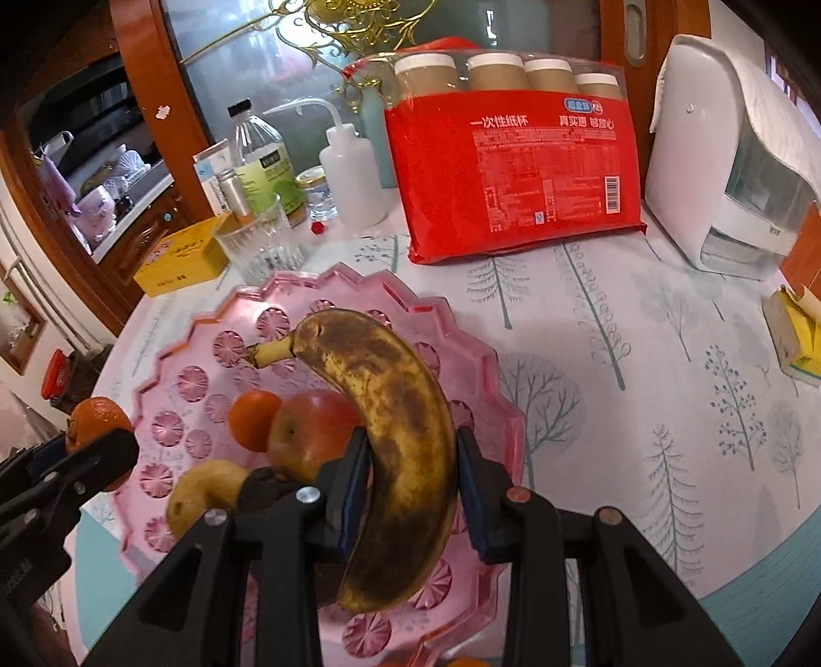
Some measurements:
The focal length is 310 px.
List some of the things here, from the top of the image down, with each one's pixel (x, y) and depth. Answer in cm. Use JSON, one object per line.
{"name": "red paper cup package", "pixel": [492, 152], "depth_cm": 21.7}
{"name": "white squeeze bottle", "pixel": [259, 157], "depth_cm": 29.5}
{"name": "white squeeze bottle", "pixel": [349, 163], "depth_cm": 29.4}
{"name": "green label plastic bottle", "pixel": [270, 174], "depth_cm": 31.6}
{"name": "small glass jar", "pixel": [312, 182], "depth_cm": 33.9}
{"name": "clear drinking glass", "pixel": [266, 244], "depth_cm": 28.5}
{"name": "yellow box", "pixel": [192, 255], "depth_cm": 32.5}
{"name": "pink plastic fruit plate", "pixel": [180, 424], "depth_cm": 19.3}
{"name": "red apple", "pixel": [312, 428], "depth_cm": 15.5}

